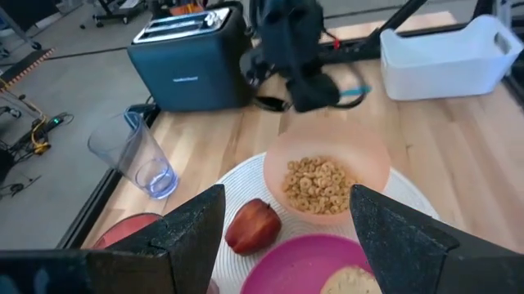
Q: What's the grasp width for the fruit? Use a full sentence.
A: The fruit is roughly 7.4 cm across.
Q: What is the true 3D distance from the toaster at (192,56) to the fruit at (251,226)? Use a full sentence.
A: The straight-line distance between the toaster and the fruit is 34.2 cm.
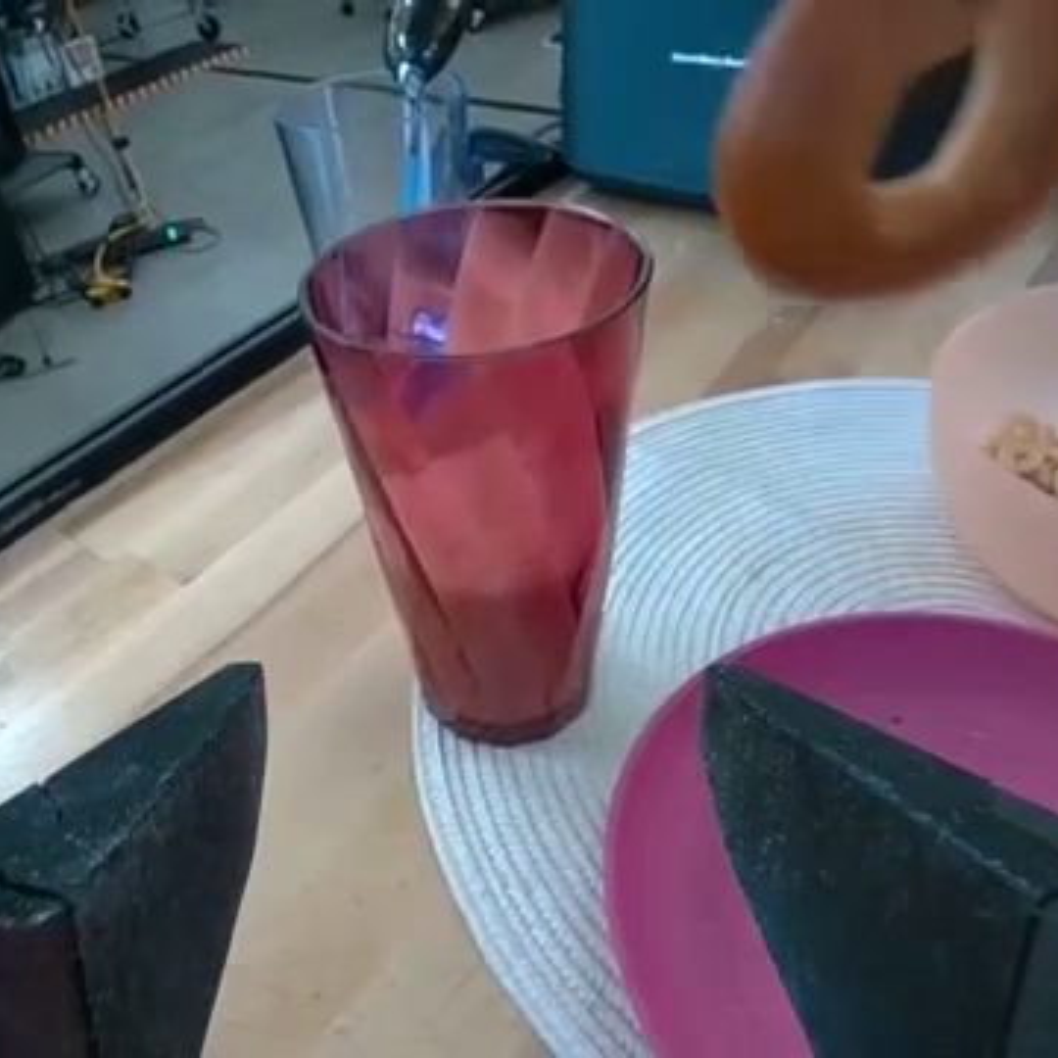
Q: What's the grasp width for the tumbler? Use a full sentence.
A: The tumbler is roughly 7.4 cm across.
